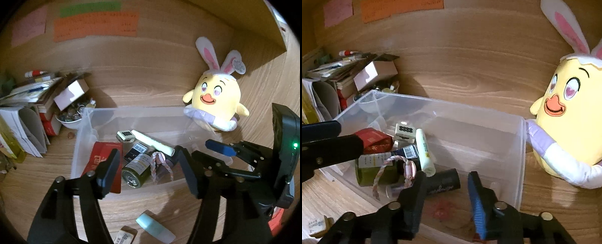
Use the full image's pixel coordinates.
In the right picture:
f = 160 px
> Now determine: the mahjong tile seen at (404, 130) or the pale tube seen at (425, 152), which is farther from the camera? Answer in a sentence.
The mahjong tile is more distant.
> From the camera, how far is the black cylinder seen at (443, 184)? Answer in a sentence.
The camera is 164 millimeters from the black cylinder seen at (443, 184).
> Does the surface at (436, 213) lie beyond 70 millimeters of the camera? (yes/no)
Yes
> Are the camera and the surface at (325, 207) separated by more than 60 millimeters? (yes/no)
Yes
> Is the red packet seen at (373, 139) nearer than 100 millimeters to the camera or not? (yes/no)
No
> In terms of depth, which comes first from the camera: the green bottle seen at (373, 167) or the surface at (381, 68)? Tell me briefly.
Going with the green bottle seen at (373, 167).
> Distance of the surface at (496, 61) from the lens? Tell me briefly.
Roughly 262 millimeters.
> What distance separates the surface at (329, 100) from the camera? Tell me briefly.
Depth: 266 millimeters.
